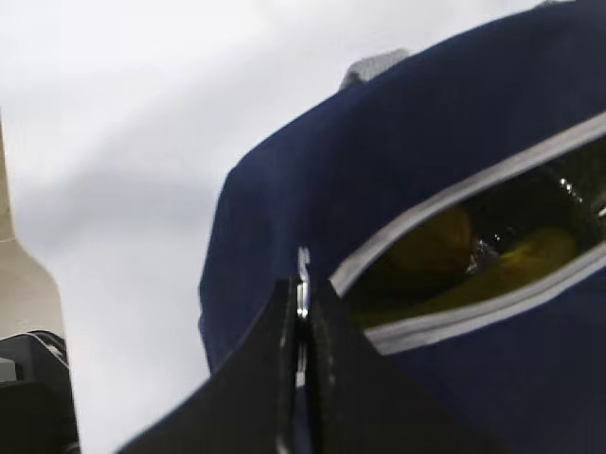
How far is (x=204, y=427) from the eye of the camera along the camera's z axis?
0.061m

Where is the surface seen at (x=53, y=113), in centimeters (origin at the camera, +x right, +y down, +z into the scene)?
(-21.2, -8.1, 39.5)

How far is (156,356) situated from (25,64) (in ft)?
0.958

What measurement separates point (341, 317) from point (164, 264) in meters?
0.272

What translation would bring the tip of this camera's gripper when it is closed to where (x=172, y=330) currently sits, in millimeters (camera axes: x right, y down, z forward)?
(-90, 58, 202)

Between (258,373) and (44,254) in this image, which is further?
(44,254)

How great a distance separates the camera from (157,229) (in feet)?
1.163

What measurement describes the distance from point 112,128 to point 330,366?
0.367 m

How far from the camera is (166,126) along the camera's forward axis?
39.7 centimetres

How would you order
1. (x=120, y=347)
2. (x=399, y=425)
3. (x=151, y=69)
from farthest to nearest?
(x=151, y=69) > (x=120, y=347) > (x=399, y=425)

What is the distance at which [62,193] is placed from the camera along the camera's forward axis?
363 mm

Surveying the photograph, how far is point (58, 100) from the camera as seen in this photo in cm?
40.1

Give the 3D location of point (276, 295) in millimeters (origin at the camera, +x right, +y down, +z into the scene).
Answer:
(-6, 19, 104)

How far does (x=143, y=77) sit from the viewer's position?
1.375 ft

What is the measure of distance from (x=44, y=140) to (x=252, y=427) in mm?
393

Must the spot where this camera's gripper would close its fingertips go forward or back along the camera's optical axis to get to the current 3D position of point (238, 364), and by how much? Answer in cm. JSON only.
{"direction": "back", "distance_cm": 4.3}

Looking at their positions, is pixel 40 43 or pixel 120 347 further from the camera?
pixel 40 43

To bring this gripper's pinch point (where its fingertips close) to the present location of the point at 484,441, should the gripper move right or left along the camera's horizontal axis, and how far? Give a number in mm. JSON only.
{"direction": "right", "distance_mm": 23}

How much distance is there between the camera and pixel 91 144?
383 millimetres

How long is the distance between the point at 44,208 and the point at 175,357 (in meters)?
0.155

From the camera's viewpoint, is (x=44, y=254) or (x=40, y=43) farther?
(x=40, y=43)

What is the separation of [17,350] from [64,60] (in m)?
0.660

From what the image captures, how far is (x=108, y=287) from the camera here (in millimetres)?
332

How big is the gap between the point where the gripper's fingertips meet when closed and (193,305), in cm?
22.9

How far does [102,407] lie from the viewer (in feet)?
0.975

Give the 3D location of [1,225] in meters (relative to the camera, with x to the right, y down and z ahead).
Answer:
(-0.701, 0.036, 1.081)

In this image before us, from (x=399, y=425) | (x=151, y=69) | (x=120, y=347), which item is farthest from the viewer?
(x=151, y=69)
